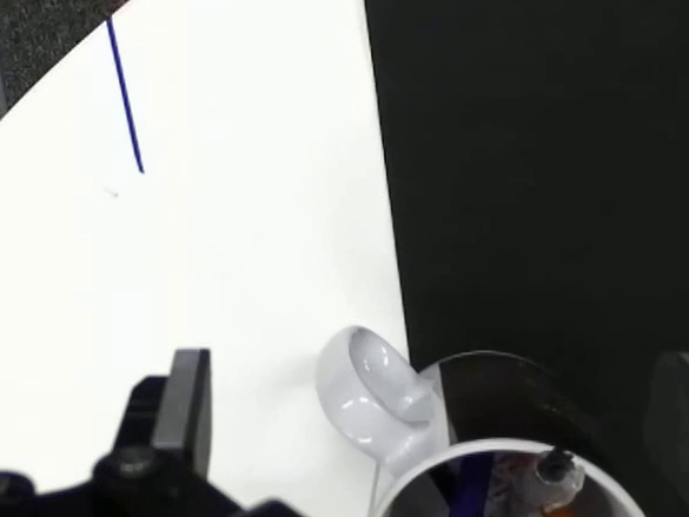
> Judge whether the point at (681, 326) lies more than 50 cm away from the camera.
No
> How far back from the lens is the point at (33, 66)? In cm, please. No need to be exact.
108 cm
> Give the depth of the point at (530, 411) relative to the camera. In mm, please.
266 mm
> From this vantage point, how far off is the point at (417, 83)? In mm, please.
322 mm
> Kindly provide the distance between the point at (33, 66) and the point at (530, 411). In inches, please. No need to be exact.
39 in
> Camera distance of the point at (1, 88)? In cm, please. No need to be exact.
109 cm
